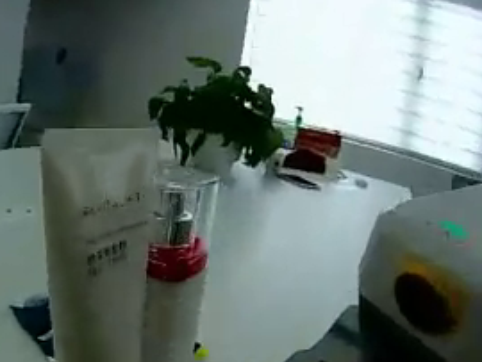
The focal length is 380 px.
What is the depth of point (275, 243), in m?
0.603
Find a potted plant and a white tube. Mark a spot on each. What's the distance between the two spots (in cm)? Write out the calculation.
Potted plant: pixel (213, 120), depth ≈ 94.4 cm
White tube: pixel (99, 172), depth ≈ 12.7 cm
Offset in the image plane ≈ 28.9 cm
Depth offset = 94.4 − 12.7 = 81.7 cm
Straight-line distance = √(offset in the image plane² + depth offset²) = √(28.9² + 81.7²) = 86.7 cm
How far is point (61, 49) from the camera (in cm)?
293.9
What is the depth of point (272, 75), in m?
2.278
